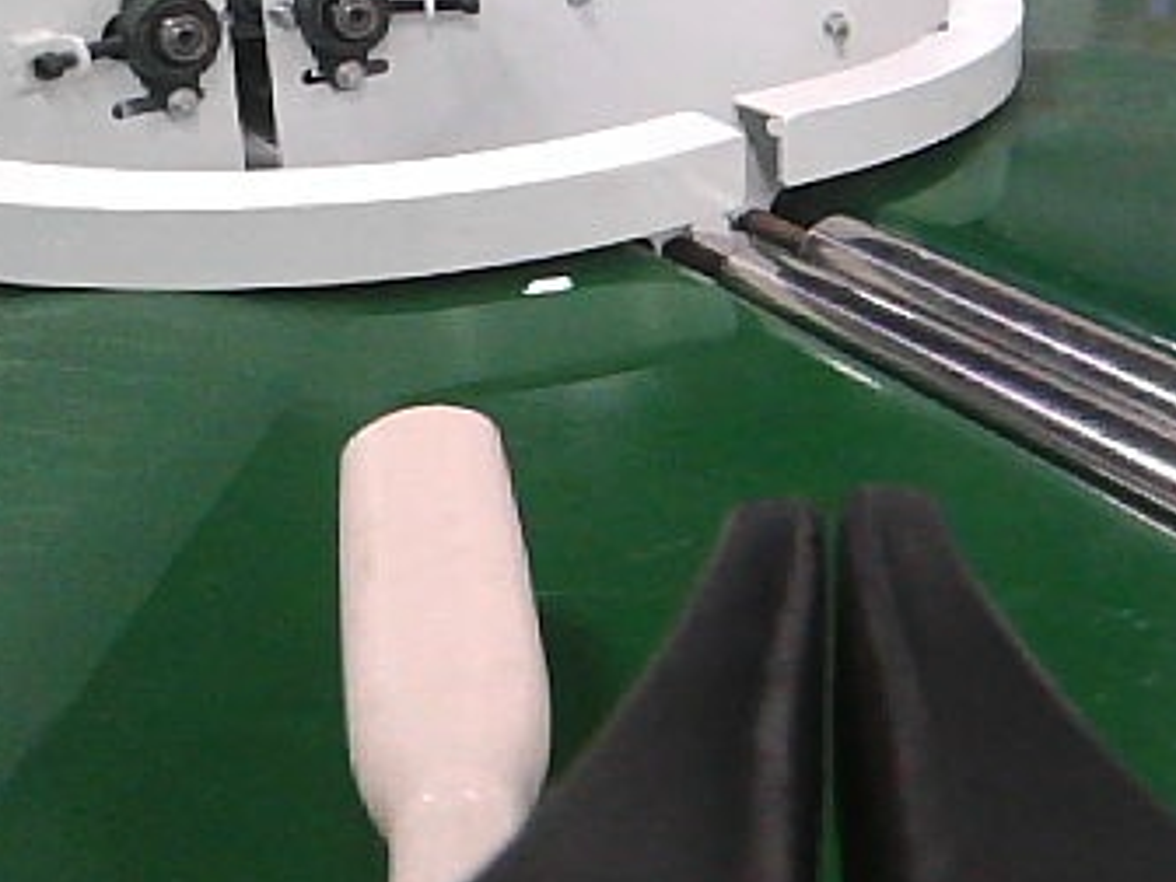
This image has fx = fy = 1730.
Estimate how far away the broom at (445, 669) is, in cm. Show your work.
True size ≈ 3.8 cm
Edge pixels: (344, 682), (545, 657)
Apparent size = sqrt((545 - 344)^2 + (682 - 657)^2) = 203 px
Depth = focal length * true size / apparent size = 1730 * 3.8 / 203 = 32.4 cm
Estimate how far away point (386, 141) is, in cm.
117.7
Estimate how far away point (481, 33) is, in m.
1.173
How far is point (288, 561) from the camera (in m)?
0.466
